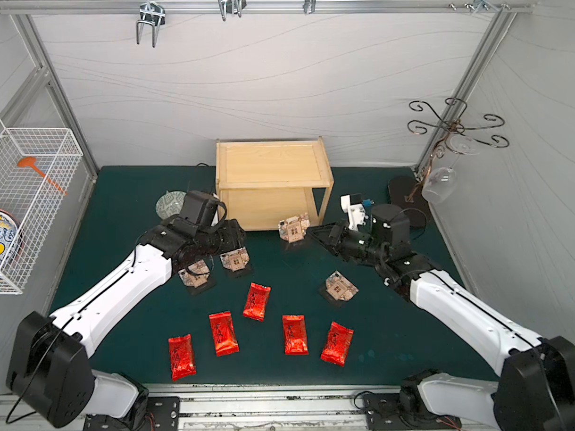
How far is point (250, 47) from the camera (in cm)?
93.0
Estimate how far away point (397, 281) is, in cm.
61.3
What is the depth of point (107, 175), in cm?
123.8
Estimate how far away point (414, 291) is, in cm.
58.8
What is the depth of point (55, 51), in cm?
93.7
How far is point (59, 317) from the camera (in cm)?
44.2
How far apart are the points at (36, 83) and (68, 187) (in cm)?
33.9
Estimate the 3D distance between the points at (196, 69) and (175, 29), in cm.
12.5
